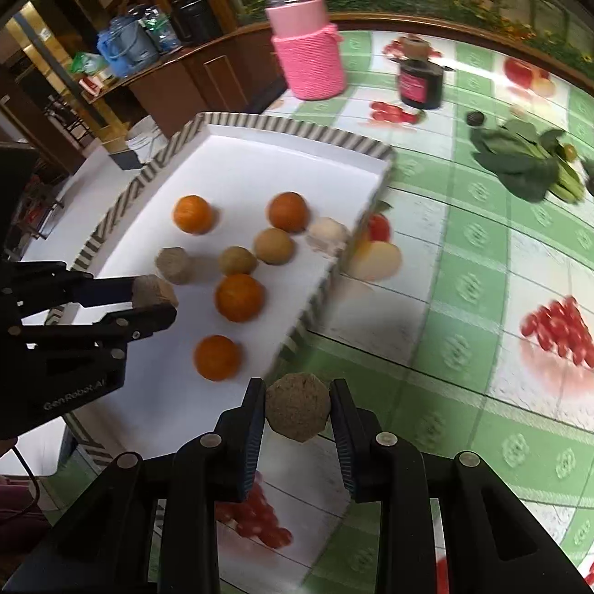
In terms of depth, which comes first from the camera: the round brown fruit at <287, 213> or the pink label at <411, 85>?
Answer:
The round brown fruit.
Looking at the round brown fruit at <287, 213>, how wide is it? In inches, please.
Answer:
About 1.2 in.
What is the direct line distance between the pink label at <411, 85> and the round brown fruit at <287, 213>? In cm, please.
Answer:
About 23.8 cm.
